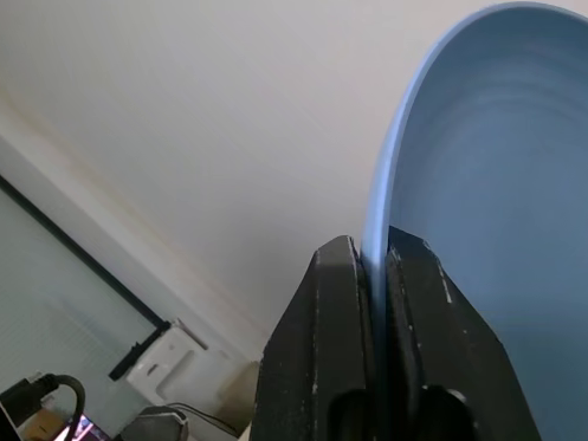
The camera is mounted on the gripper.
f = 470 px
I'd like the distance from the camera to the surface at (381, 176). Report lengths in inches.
3.3 in

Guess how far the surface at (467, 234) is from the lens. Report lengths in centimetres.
13.4 cm

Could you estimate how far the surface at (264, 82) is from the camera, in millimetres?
834 mm

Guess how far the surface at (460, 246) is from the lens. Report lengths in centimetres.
13.1 cm

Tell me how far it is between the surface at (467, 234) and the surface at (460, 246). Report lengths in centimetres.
0.5 cm

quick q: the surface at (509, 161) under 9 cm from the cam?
no

